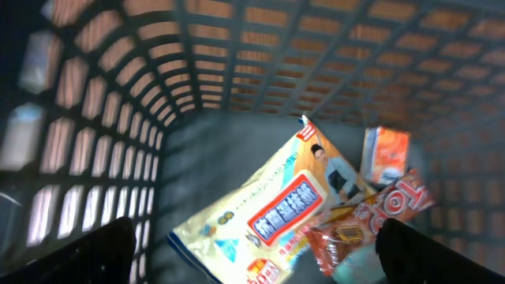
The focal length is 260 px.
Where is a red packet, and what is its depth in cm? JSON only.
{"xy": [371, 225], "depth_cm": 30.7}
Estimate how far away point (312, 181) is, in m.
0.300
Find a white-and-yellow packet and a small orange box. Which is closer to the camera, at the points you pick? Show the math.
White-and-yellow packet: pixel (268, 213), depth ≈ 28.1 cm
Small orange box: pixel (387, 154), depth ≈ 33.6 cm
Depths: 28.1 < 33.6
Closer: white-and-yellow packet
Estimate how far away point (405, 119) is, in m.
0.317
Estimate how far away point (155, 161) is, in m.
0.286
